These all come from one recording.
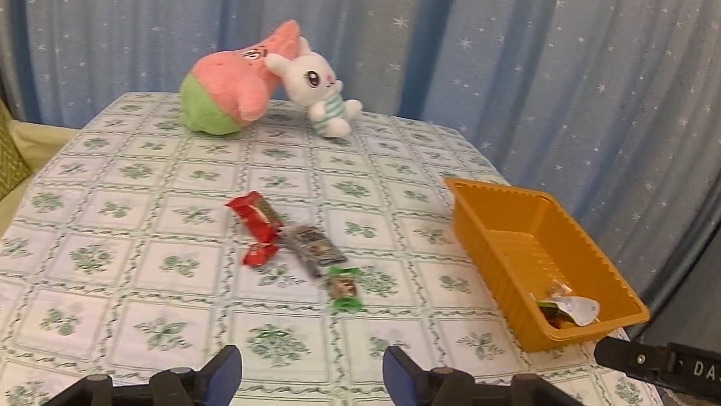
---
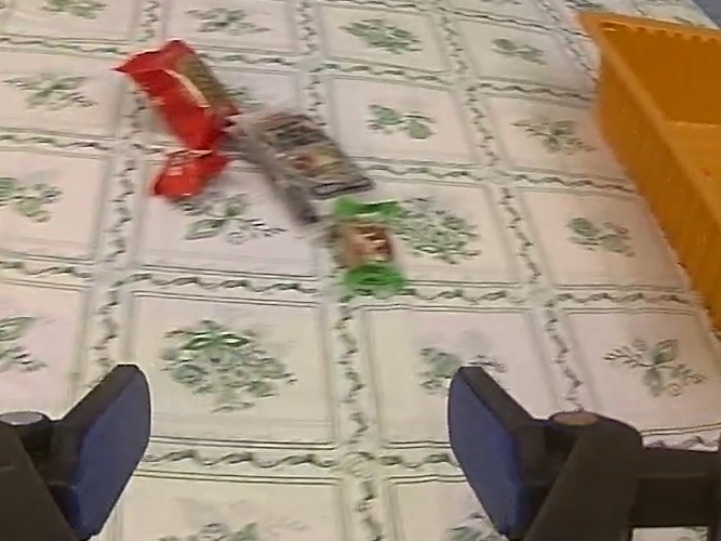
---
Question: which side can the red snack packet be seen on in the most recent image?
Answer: Left.

